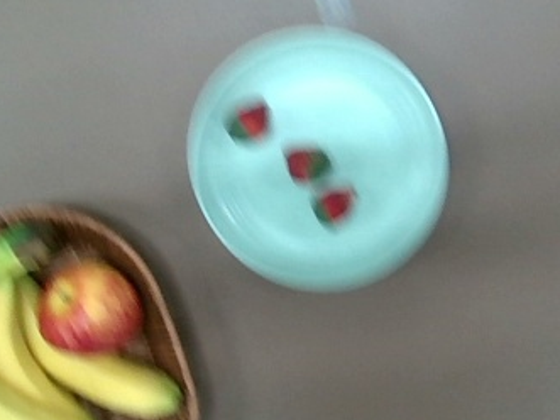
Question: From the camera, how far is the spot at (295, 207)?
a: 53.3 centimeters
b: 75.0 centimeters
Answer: a: 53.3 centimeters

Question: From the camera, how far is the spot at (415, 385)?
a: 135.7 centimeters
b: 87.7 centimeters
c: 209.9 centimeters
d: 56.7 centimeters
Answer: d: 56.7 centimeters

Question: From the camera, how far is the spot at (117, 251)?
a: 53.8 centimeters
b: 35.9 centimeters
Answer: a: 53.8 centimeters

